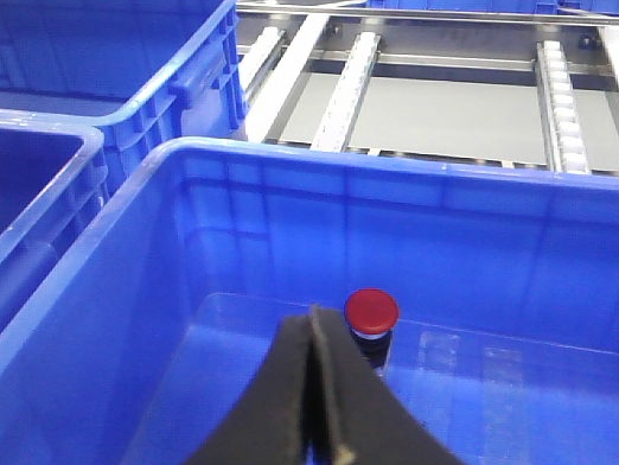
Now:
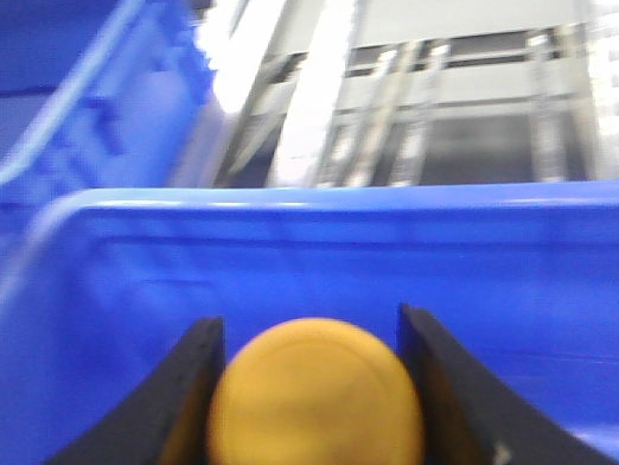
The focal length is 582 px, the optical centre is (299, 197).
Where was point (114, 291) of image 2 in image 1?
[183, 229]
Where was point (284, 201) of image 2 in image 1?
[356, 160]
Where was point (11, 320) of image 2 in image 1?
[130, 212]
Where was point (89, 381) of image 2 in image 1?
[154, 294]
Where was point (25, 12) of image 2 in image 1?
[92, 25]
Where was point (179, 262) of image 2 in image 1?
[246, 211]
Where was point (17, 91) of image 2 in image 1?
[55, 94]
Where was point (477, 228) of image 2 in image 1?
[498, 198]
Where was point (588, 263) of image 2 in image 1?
[571, 239]
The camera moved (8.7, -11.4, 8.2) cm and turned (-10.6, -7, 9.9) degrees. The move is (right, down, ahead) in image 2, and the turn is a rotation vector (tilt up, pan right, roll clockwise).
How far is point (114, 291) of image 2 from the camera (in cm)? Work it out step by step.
Same point in image 1: (183, 229)
Lens distortion: small
Corrected for the turn = (183, 229) rotated by (10.6, 7, -9.9) degrees = (253, 135)
Disparity in y = 135 - 291 = -156 px
Pixels from centre = 135 - 197 = -62 px
Depth = (focal length · move down - pixels from centre · move ahead) / disparity = (582 · (-11.4) - (-62) · 8.2) / (-156) = (-6634.8 - (-508.4)) / (-156) = -6126.4 / (-156) = 39.3 cm
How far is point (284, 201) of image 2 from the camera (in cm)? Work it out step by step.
Same point in image 1: (356, 160)
Lens distortion: small
Corrected for the turn = (356, 160) rotated by (10.6, 7, -9.9) degrees = (415, 32)
Disparity in y = 32 - 201 = -169 px
Pixels from centre = 32 - 197 = -165 px
Depth = (focal length · move down - pixels from centre · move ahead) / disparity = (582 · (-11.4) - (-165) · 8.2) / (-169) = (-6634.8 - (-1353)) / (-169) = -5281.8 / (-169) = 31.3 cm
